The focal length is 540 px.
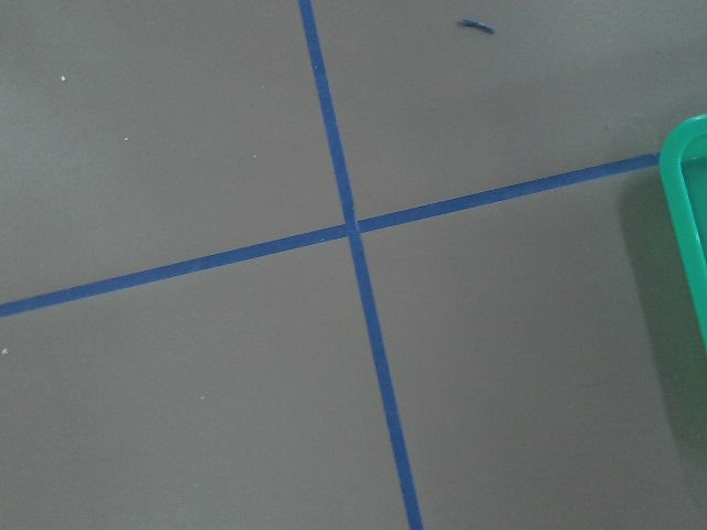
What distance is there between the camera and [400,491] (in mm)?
411

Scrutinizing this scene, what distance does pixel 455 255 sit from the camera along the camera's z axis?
0.432 meters

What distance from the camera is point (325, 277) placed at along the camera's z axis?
0.433 m

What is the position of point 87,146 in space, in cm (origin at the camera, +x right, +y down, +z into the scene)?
(-26.8, -10.1, 45.8)

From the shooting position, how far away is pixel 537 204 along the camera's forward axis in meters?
0.435

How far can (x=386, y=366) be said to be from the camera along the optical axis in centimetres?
42.3

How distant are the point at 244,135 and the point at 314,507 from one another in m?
0.305

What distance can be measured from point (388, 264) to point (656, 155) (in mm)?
235

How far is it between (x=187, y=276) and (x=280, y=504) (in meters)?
0.194

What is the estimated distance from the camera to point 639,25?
0.448 meters

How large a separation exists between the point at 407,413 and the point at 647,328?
198 mm

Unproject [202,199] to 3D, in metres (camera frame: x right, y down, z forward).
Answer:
(-0.165, -0.055, 0.448)

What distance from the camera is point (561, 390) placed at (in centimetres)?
41.6

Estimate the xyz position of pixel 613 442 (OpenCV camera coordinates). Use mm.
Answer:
(161, 135, 410)

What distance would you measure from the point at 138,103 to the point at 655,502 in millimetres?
527

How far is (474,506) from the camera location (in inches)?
16.07

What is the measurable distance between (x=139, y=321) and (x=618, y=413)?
1.259 feet

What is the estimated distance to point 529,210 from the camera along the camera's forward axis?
1.425 ft
